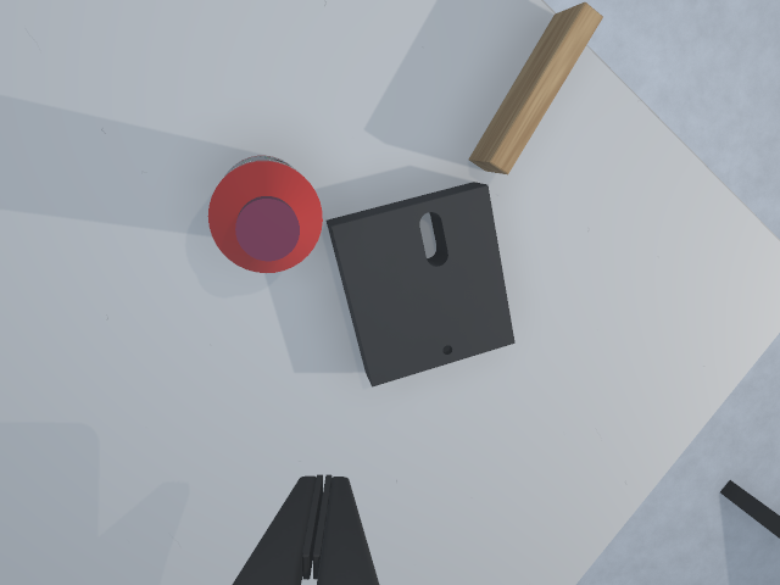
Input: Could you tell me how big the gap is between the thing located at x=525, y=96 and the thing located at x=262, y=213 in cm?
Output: approximately 12 cm
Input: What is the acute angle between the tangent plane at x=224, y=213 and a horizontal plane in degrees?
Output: approximately 58 deg
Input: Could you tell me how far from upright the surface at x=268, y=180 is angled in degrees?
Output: approximately 33 deg
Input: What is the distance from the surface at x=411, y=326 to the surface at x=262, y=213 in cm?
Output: approximately 18 cm
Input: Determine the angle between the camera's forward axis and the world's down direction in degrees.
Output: approximately 19 deg
